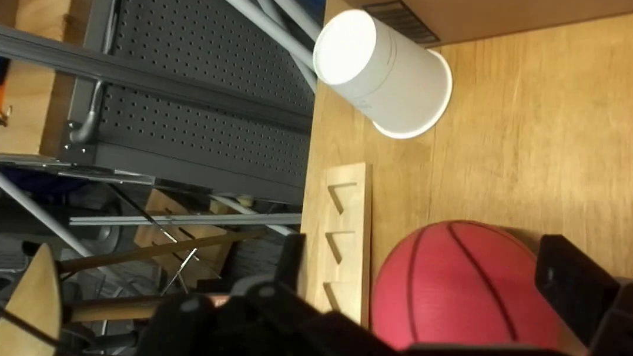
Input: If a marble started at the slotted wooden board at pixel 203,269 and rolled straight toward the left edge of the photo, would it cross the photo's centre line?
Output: No
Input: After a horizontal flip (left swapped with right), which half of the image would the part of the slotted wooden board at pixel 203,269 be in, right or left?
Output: Right
